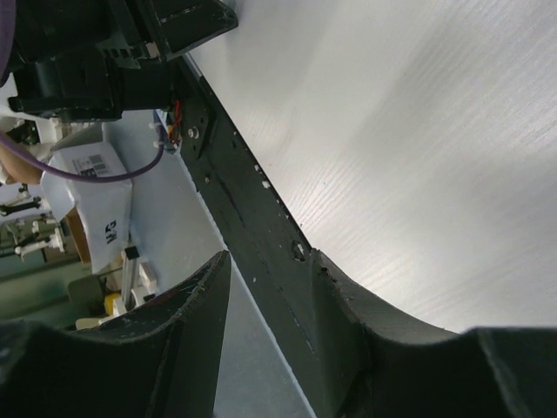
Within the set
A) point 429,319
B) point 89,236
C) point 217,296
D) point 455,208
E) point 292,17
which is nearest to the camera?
point 217,296

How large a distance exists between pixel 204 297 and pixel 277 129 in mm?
204

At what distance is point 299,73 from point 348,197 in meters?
0.094

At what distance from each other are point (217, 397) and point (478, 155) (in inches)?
21.46

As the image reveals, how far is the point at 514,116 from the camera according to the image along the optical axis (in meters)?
0.143

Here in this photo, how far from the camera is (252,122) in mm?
299

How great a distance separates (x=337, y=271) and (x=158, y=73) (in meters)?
0.335

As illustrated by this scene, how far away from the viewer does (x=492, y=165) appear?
0.154 metres

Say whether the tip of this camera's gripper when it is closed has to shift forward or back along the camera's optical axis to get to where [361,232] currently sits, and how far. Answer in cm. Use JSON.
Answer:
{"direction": "forward", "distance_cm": 7.8}

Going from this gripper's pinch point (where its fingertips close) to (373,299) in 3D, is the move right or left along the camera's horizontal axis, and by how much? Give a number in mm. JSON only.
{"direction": "right", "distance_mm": 30}

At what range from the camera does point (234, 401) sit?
484 mm

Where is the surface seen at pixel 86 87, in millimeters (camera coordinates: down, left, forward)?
(-115, 177, 311)

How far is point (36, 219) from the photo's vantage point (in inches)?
116.71

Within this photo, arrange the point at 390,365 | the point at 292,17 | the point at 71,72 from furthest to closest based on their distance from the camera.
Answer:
the point at 71,72 → the point at 292,17 → the point at 390,365

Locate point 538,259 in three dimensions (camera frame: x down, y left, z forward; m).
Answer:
(0.021, -0.114, 0.148)

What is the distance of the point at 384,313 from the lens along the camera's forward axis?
0.269 ft

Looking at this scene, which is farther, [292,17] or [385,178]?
[292,17]

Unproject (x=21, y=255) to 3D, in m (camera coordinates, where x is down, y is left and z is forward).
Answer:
(0.384, 2.259, 2.961)

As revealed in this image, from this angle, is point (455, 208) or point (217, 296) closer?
point (217, 296)

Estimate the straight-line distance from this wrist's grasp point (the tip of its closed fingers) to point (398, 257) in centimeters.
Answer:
9.7

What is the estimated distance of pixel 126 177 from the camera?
37.5cm

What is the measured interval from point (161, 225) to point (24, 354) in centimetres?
57.2

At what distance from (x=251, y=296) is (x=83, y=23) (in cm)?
28.0

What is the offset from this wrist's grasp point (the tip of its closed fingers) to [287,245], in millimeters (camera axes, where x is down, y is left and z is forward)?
(8, -12, 146)

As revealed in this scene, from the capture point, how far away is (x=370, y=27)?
18.7cm

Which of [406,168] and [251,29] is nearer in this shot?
[406,168]

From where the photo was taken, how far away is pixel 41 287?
10.520 feet
